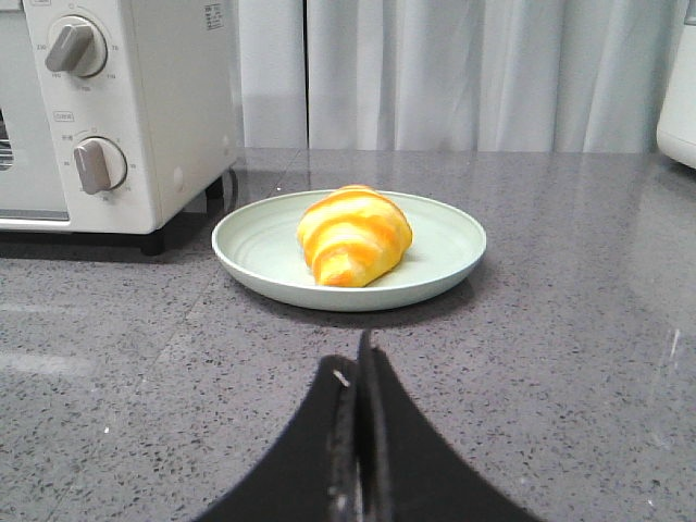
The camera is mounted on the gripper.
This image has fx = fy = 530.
Distance from the end of the fingers to the plate @ [446, 256], please. In m, please. A rough figure will do.
0.29m
